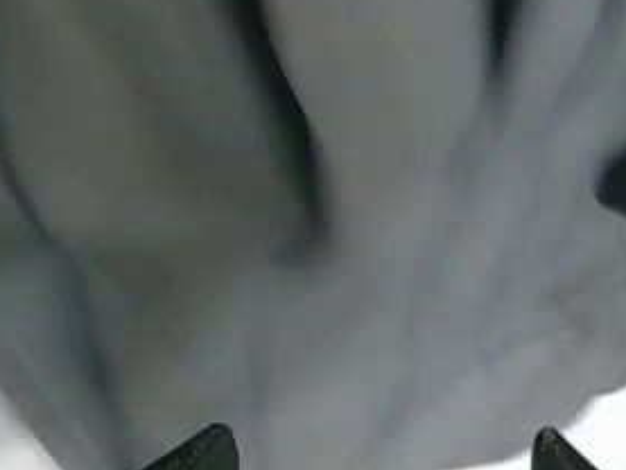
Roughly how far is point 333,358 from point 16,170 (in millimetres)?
92

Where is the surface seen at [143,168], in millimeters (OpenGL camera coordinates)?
(-30, 11, -166)

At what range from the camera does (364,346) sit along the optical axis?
223mm

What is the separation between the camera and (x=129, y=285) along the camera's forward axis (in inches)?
6.88

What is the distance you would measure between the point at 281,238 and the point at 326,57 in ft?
0.123

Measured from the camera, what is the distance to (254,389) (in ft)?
0.671

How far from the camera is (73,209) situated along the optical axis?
0.163m

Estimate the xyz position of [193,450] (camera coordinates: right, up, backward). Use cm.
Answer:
(-1.7, -3.1, -12.9)

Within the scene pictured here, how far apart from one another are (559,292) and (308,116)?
13.8 cm

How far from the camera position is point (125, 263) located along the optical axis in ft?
0.567

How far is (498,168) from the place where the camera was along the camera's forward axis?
22.8 centimetres

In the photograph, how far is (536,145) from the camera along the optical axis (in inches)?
9.27

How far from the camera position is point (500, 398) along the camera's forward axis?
297mm

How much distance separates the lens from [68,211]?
0.536 ft

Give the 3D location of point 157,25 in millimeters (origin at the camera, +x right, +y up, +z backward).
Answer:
(-25, 33, -152)

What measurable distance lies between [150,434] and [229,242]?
4.8 cm

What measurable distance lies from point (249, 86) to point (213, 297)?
43 millimetres
